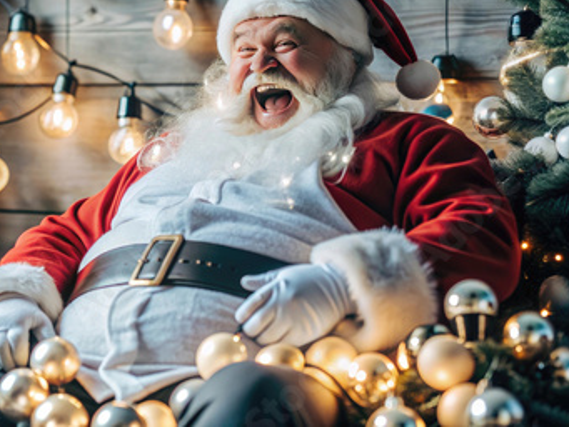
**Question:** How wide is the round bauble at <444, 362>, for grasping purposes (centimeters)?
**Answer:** 9.1 cm

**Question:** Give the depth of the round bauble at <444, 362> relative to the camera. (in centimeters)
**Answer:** 195.2 cm

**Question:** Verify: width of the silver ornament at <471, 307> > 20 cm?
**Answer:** nope

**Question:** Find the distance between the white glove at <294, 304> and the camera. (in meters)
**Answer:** 2.105 m

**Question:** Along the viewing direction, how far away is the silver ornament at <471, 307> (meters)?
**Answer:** 2.002 m

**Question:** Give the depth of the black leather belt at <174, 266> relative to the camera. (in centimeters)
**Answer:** 229.5 cm

